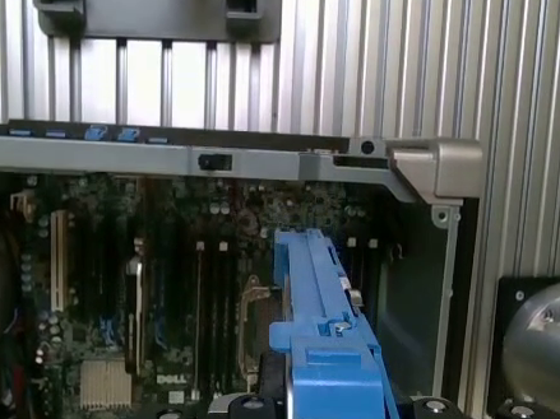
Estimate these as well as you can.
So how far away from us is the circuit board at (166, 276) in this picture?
45.0 centimeters
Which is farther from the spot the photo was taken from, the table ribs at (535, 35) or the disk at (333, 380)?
the table ribs
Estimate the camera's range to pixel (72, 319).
44.4 centimeters
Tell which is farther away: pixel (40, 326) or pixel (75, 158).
pixel (40, 326)
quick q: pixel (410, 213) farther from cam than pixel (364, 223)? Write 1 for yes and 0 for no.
0
